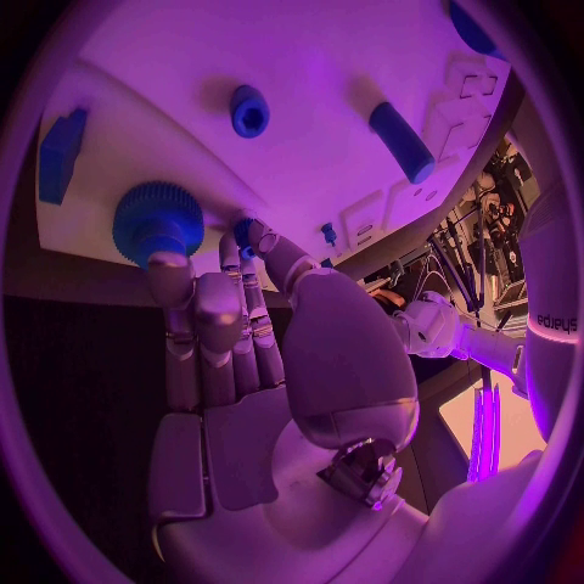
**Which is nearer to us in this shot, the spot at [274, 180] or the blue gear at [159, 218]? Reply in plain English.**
Of the two, the spot at [274, 180] and the blue gear at [159, 218], the one nearest the camera is the blue gear at [159, 218].

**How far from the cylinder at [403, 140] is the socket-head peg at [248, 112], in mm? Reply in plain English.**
The distance separating the socket-head peg at [248, 112] and the cylinder at [403, 140] is roughly 68 millimetres.

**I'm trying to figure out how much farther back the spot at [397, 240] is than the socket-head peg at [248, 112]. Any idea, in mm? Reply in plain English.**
The extra depth of the spot at [397, 240] over the socket-head peg at [248, 112] is 305 millimetres.

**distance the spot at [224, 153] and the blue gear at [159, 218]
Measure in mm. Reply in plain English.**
A string stretched from the spot at [224, 153] to the blue gear at [159, 218] would measure 46 millimetres.

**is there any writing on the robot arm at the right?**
yes, there's a word that reads sharpa, shown upside down.

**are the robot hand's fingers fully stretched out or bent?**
they're bent, with the thumb and a finger pinching a small blue part.

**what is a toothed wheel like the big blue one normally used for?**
it's a gear, used to pass turning motion to another part by meshing teeth.

